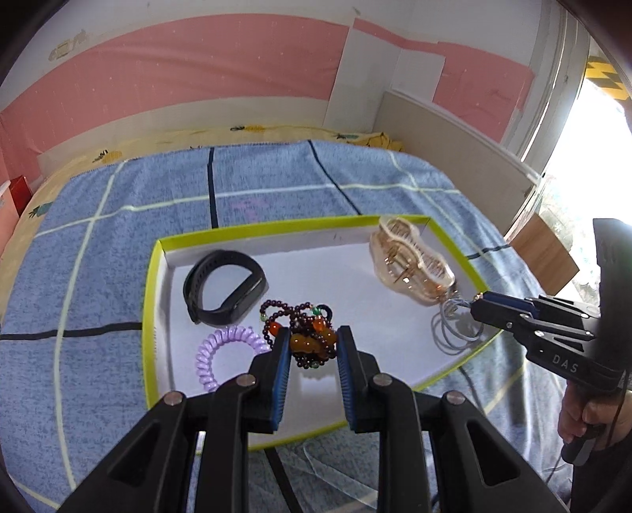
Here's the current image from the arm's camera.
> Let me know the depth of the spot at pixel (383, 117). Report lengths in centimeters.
I'd say 113 cm.
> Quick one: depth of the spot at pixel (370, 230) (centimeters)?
About 23 cm.
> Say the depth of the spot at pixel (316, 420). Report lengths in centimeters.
About 13 cm.
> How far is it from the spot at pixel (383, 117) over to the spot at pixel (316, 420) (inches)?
I get 57 in.
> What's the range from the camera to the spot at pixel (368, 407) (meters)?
Roughly 0.07 m.
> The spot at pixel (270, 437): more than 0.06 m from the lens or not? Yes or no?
Yes.
